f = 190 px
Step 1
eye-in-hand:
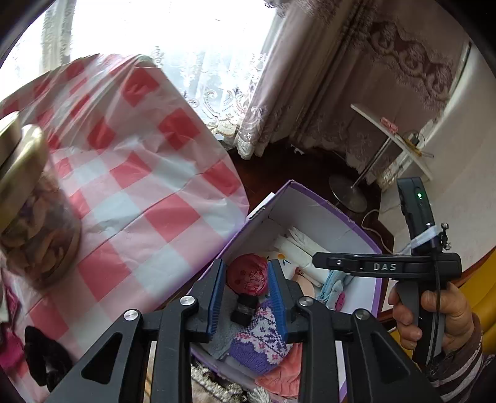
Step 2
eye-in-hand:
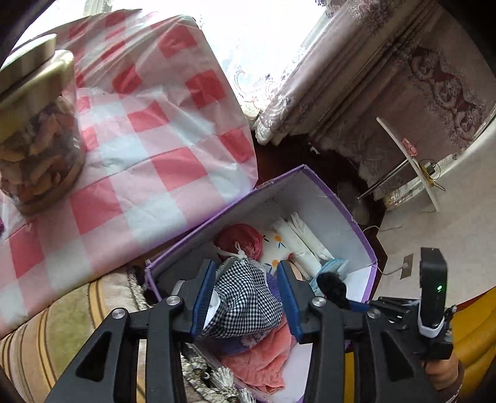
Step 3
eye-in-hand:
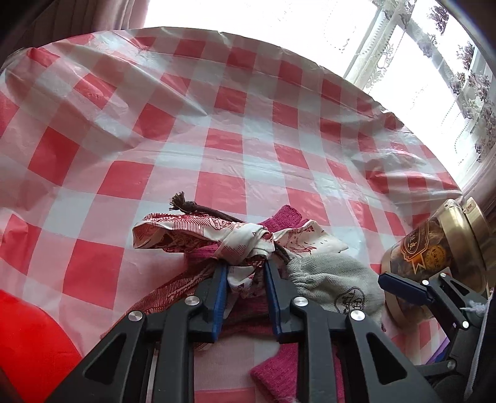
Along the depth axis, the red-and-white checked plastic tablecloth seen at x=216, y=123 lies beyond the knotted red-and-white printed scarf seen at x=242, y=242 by 180 mm.
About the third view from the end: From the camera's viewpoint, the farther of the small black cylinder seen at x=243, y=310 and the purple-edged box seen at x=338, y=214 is the purple-edged box.
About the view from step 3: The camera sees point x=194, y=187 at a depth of 202 mm.
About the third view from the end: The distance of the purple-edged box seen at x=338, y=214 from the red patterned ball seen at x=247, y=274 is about 195 mm.
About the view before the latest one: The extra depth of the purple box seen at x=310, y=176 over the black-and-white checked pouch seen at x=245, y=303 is 129 mm.
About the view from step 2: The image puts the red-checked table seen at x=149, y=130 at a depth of 225 mm.
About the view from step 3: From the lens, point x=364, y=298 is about 139 mm away.
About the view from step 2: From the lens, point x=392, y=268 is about 1080 mm away.
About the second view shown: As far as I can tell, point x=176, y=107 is 240 mm from the camera.
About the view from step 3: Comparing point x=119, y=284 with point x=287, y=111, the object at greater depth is point x=287, y=111.
